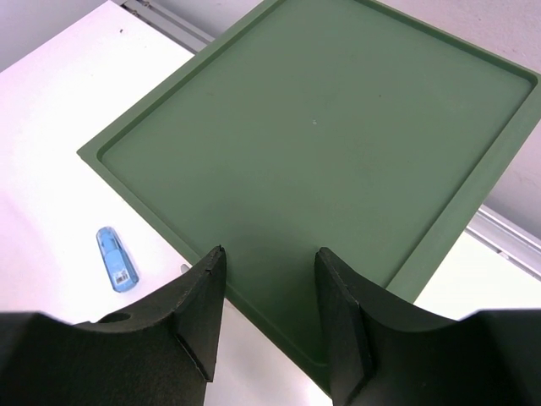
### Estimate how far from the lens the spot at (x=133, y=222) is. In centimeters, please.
40.9

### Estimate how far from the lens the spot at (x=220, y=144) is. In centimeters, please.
18.0

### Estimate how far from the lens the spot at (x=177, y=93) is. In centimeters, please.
19.9

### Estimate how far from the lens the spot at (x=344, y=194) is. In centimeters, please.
16.2

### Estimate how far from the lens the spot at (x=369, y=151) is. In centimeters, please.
17.1

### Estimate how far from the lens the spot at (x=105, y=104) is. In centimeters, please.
49.4

